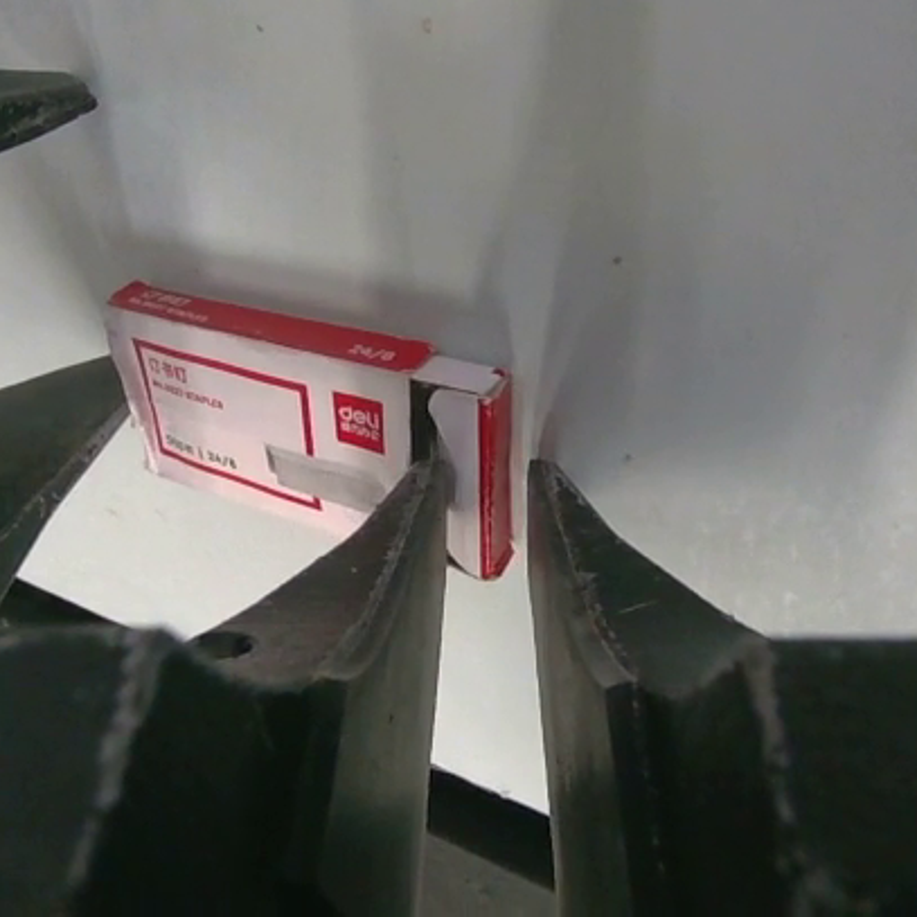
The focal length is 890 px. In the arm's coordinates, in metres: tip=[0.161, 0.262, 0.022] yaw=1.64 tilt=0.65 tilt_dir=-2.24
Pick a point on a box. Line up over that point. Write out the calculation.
Box: at (294, 415)
Where the gripper would land: (485, 483)
Offset right in the image ~ -0.029 m
Offset up in the image ~ 0.012 m
Image right, in the arm's axes = (cos(yaw), sin(yaw)) = (cos(1.64), sin(1.64)) = (-0.069, 0.998)
Image up, in the arm's axes = (-sin(yaw), cos(yaw)) = (-0.998, -0.069)
Move = offset right * image right + offset up * image up = -0.029 * (-0.069, 0.998) + 0.012 * (-0.998, -0.069) = (-0.010, -0.030) m
Goal = tip + move = (0.161, 0.262) + (-0.010, -0.030) = (0.151, 0.232) m
Distance to move = sqrt((-0.010)**2 + (-0.030)**2) = 0.032 m
Lined up before the move (within 0.02 m)? 0.032 >= 0.02, so no
